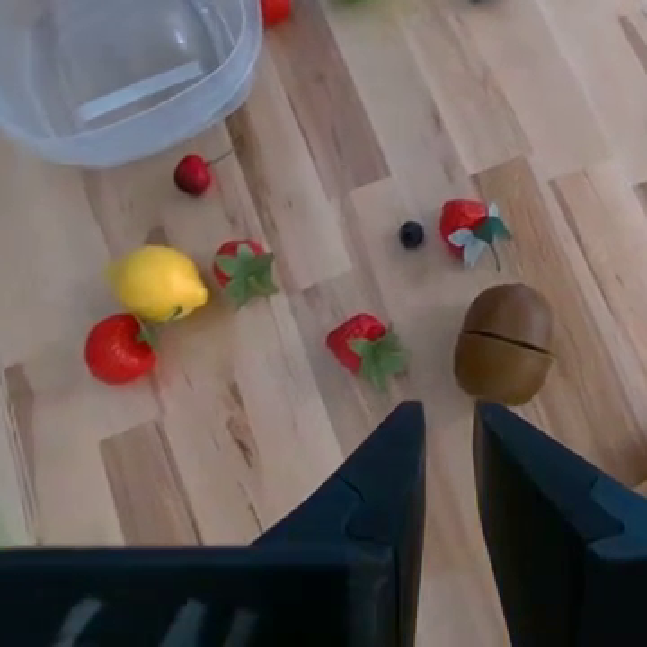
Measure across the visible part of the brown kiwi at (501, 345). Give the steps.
Physical size ≈ 4.6 cm
Edges: (457, 345), (547, 345)
Size in the image = 547 − 457 = 90 px
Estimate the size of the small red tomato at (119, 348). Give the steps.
Physical size ≈ 3.6 cm
Edges: (86, 365), (146, 335)
Size in the image = √((146 − 86)² + (365 − 335)²) = 67 px
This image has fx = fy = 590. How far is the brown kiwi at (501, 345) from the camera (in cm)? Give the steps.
Distance from the camera = focal length × physical size ÷ size in the image = 590 × 4.6 ÷ 90 = 30.2 cm
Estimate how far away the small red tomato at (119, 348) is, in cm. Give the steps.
Distance from the camera = focal length × physical size ÷ size in the image = 590 × 3.6 ÷ 67 = 31.7 cm
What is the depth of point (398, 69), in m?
0.39
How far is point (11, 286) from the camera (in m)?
0.36
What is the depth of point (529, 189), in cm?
36.4
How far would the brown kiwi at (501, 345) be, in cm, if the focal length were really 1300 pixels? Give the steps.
Distance from the camera = focal length × physical size ÷ size in the image = 1300 × 4.6 ÷ 90 = 66.4 cm
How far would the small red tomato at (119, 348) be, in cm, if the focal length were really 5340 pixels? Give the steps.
Distance from the camera = focal length × physical size ÷ size in the image = 5340 × 3.6 ÷ 67 = 286.9 cm
